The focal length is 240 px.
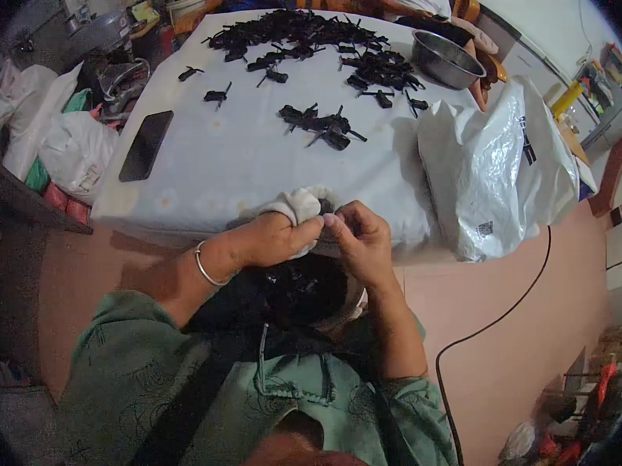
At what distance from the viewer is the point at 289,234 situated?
241mm

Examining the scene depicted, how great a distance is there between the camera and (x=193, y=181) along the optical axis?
1.118 feet

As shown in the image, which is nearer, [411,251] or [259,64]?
[411,251]

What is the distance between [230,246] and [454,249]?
32.8cm

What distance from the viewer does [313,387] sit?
9.18 inches

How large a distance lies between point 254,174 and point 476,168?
340 millimetres

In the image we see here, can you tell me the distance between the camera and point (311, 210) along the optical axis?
0.787 feet

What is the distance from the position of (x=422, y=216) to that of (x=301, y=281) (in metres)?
0.422

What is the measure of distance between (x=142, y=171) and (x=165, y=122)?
0.124m

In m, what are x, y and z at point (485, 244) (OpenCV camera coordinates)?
(0.287, 0.020, 0.315)

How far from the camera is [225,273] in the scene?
0.826 ft

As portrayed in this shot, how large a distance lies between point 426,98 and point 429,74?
0.427 ft

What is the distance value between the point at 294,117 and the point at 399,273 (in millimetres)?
689

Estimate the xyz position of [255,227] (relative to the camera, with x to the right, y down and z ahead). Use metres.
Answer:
(-0.057, -0.005, 0.243)

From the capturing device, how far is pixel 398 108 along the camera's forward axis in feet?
1.427

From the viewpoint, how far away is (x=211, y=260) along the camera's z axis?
0.246m

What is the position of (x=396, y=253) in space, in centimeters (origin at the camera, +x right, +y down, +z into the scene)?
(14.8, 3.5, 39.5)

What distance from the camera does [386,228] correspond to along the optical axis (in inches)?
10.77

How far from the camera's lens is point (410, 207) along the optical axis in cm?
35.8
